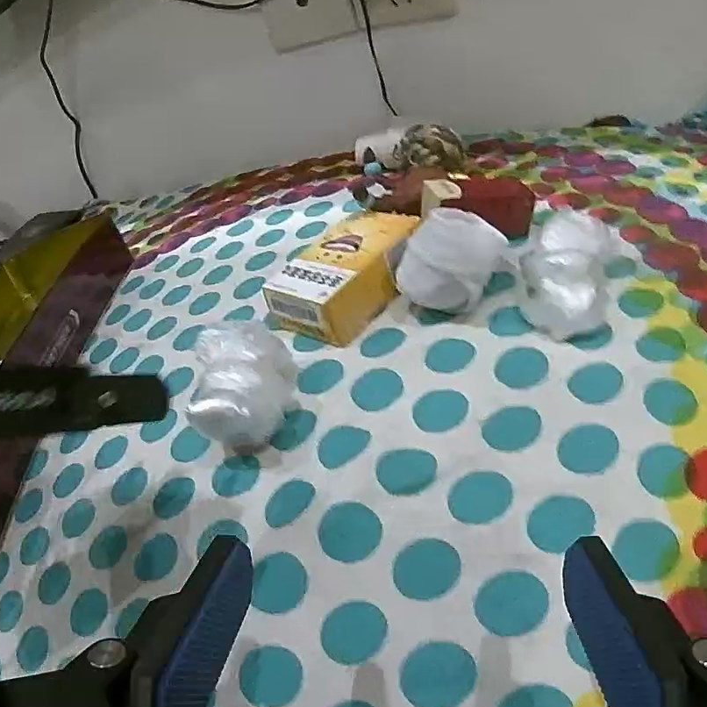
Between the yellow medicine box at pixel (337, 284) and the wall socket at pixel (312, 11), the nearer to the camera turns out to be the yellow medicine box.
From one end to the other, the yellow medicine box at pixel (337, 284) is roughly 0.093 metres.
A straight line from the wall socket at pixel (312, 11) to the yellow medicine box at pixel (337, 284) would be 0.302 metres long.
